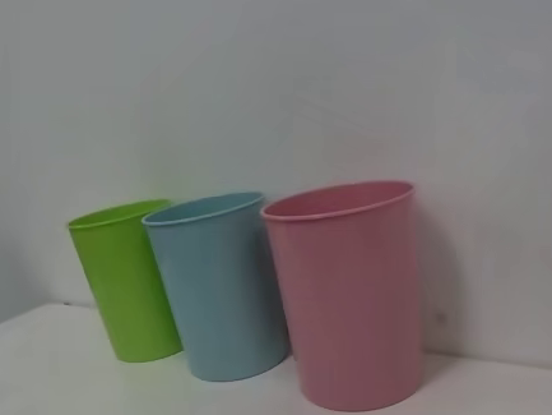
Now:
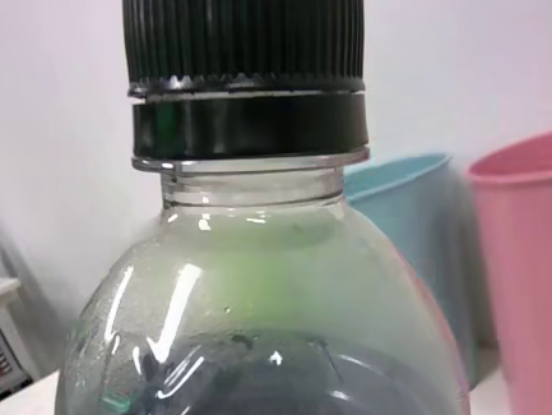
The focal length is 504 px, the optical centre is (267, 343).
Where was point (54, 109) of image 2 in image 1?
out of view
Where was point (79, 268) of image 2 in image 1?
out of view
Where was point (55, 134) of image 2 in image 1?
out of view
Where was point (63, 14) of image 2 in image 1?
out of view
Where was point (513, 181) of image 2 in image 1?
[280, 220]
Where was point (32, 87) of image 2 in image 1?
out of view
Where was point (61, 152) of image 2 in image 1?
out of view
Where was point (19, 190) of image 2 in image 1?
out of view
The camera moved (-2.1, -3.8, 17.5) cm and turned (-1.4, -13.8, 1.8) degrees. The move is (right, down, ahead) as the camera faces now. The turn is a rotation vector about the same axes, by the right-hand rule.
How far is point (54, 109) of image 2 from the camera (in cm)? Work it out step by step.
Match in image 1: out of view, so can't triangulate
Depth ≈ 108.7 cm
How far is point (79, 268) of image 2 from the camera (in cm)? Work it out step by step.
Match in image 1: out of view, so can't triangulate
Depth ≈ 148.2 cm
